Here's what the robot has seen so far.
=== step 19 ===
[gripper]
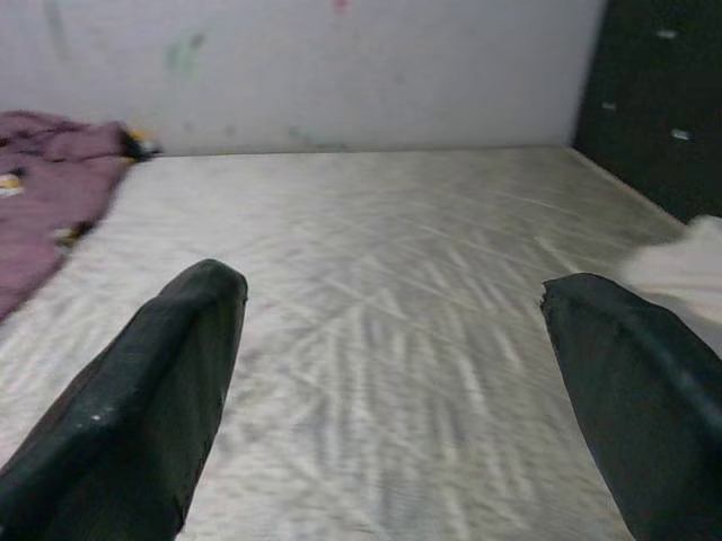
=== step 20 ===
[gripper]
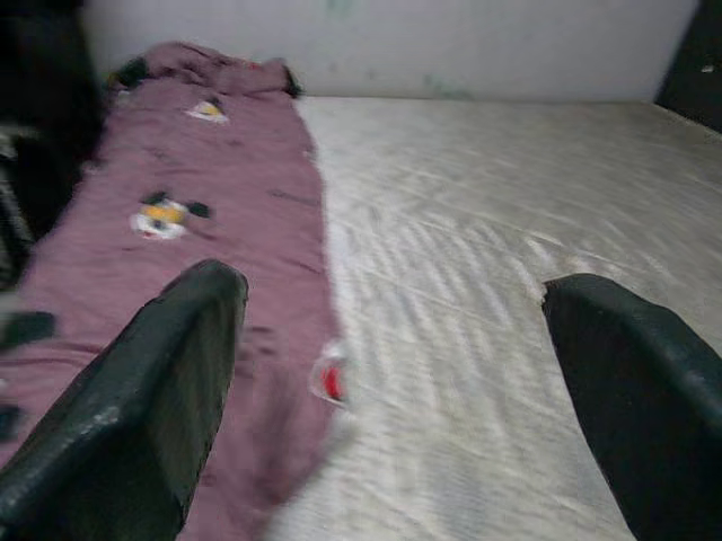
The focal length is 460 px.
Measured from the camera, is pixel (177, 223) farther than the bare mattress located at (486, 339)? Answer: yes
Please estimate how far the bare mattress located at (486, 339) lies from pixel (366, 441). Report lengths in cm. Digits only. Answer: 23.6
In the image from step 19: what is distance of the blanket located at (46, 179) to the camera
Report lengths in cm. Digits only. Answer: 111.2
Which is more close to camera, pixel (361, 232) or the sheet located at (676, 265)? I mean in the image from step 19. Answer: sheet located at (676, 265)
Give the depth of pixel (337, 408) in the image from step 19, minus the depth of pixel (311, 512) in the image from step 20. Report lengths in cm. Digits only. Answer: 14.1
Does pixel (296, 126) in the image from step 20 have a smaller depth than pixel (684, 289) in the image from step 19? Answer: no
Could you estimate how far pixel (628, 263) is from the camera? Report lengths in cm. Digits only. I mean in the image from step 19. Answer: 73.7
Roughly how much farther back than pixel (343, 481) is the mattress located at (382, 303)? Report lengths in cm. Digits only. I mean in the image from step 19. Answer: 26.5
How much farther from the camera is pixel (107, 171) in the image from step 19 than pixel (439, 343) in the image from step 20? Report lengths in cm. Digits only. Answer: 54.0
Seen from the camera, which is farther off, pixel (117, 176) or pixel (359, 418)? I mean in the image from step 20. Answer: pixel (117, 176)
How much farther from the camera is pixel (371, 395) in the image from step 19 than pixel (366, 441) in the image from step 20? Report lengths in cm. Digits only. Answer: 9.6
